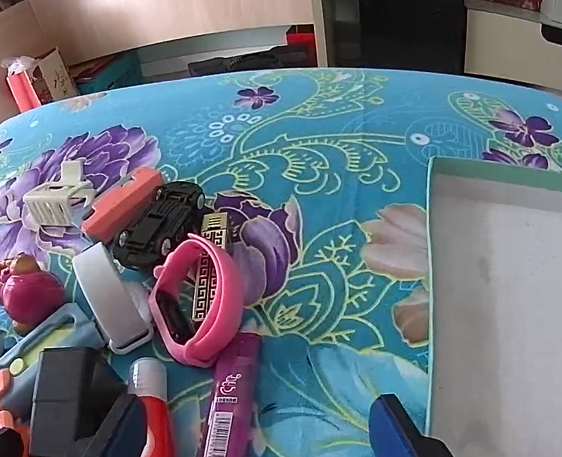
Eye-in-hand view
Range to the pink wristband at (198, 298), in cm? Somewhere near 19.1 cm.
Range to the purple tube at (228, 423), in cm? Somewhere near 14.8 cm.
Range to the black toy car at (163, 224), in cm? Somewhere near 23.1 cm.
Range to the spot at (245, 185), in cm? Somewhere near 28.3 cm.
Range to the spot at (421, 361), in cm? Somewhere near 17.0 cm.
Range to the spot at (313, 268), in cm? Somewhere near 22.0 cm.
